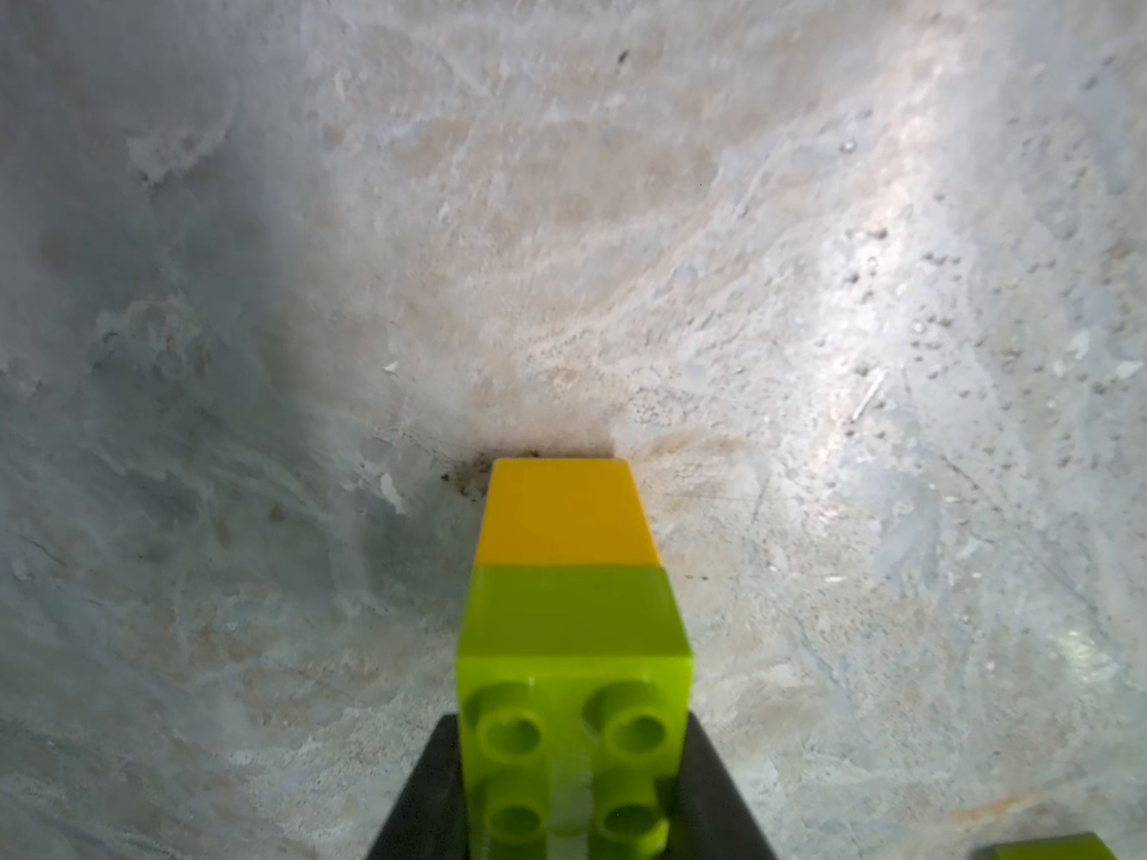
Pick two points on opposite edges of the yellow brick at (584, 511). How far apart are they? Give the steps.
Real span ≈ 3.1 cm
Edges: (484, 512), (644, 511)
Span in pixels = √((644 − 484)² + (512 − 511)²) = 160 px
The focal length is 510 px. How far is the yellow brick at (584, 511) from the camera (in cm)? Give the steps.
Depth = focal length × real span ÷ span in pixels = 510 × 3.1 ÷ 160 = 9.9 cm
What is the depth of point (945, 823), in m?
0.174
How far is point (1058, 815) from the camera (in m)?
0.168
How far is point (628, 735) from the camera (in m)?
0.070
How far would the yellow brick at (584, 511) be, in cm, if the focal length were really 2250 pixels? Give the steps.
Depth = focal length × real span ÷ span in pixels = 2250 × 3.1 ÷ 160 = 43.6 cm
